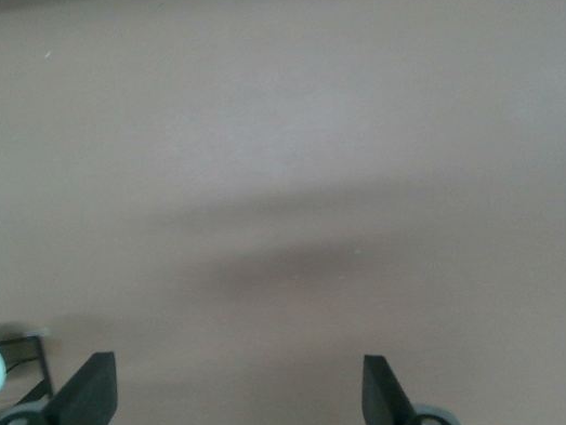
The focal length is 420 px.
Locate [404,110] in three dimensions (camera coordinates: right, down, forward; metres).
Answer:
(0.148, -0.125, 0.516)

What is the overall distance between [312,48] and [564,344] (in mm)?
508

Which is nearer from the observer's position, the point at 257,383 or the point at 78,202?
the point at 78,202

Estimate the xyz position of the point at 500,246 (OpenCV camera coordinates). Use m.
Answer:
(0.279, 0.043, 0.542)

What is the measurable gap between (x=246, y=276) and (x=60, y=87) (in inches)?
12.88

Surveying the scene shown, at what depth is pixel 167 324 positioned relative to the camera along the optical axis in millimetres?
542

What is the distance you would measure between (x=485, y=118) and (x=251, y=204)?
308 millimetres

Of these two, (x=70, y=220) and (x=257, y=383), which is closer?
(x=70, y=220)

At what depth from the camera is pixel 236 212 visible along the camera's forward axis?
526 millimetres

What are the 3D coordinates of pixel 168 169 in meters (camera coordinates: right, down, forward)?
(-0.143, -0.054, 0.517)

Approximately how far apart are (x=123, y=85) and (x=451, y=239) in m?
0.45

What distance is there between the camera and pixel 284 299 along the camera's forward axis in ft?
1.78

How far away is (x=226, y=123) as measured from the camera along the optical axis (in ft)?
1.68

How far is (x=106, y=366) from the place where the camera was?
138 mm

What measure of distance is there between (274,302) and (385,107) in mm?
282

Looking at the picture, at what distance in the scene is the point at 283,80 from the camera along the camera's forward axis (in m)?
0.51

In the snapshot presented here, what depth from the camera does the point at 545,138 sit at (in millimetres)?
526

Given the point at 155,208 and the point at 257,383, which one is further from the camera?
the point at 257,383

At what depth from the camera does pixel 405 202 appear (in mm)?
531

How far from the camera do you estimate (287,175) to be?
52.2cm

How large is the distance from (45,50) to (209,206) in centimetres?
27.2
